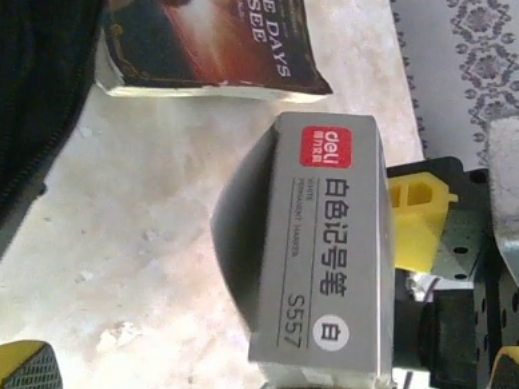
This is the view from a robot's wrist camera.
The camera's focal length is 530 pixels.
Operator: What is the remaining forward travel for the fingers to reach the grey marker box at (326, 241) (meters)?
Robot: 0.056 meters
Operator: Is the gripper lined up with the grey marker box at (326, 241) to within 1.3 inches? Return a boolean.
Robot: True
